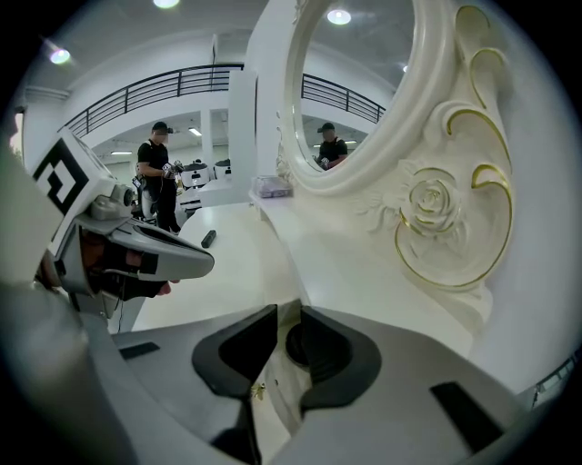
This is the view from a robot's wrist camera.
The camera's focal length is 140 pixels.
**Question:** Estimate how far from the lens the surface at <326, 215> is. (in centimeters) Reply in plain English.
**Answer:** That's 29 cm.

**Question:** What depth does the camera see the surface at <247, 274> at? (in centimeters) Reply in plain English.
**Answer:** Around 27 cm.

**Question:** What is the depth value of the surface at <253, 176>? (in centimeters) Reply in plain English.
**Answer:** 127 cm.

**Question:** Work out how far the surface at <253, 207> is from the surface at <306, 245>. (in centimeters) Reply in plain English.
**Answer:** Somewhere around 41 cm.

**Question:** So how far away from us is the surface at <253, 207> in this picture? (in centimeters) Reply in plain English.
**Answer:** Approximately 54 cm.

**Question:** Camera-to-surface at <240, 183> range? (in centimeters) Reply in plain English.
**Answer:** Somewhere near 126 cm.

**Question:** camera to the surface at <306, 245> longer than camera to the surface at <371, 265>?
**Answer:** Yep

